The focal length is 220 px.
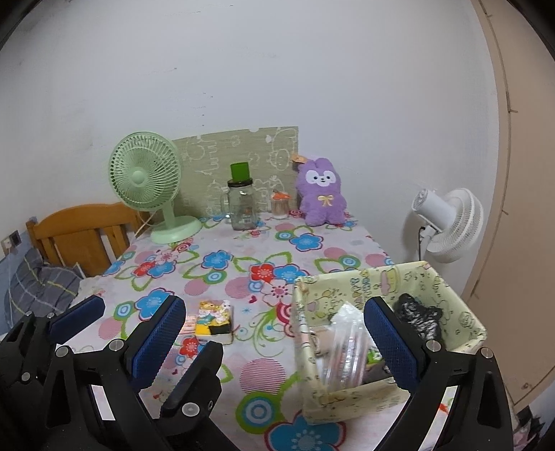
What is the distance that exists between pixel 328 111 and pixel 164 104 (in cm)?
54.0

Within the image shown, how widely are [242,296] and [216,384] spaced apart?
0.30 m

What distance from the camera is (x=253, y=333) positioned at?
0.970 ft

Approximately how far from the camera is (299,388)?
8.24 inches

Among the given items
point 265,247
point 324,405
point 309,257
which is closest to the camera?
point 324,405

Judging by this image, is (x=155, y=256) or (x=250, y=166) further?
(x=250, y=166)

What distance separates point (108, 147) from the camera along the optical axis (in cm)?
61.4

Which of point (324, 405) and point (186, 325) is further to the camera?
point (186, 325)

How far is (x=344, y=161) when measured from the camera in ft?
2.32

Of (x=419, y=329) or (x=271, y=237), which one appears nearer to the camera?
(x=419, y=329)

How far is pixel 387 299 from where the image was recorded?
0.889 feet

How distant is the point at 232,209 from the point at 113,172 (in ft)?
1.16

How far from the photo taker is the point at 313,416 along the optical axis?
14.0cm

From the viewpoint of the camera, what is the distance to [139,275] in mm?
439

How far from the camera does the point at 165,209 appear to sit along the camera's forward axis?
1.997 feet

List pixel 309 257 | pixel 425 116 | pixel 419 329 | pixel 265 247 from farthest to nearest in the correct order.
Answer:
pixel 425 116 > pixel 265 247 > pixel 309 257 > pixel 419 329

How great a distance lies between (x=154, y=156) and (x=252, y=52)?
0.46 metres

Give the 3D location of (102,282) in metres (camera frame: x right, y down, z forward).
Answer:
(-0.433, 0.134, 0.406)

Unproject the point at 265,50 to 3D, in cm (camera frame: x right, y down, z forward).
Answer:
(-3.6, -56.4, 54.5)

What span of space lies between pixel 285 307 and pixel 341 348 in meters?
0.15

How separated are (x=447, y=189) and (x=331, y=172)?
59.6 centimetres

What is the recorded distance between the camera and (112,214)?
2.241 ft

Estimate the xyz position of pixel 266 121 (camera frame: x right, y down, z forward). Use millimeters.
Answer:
(-35, -330, 646)
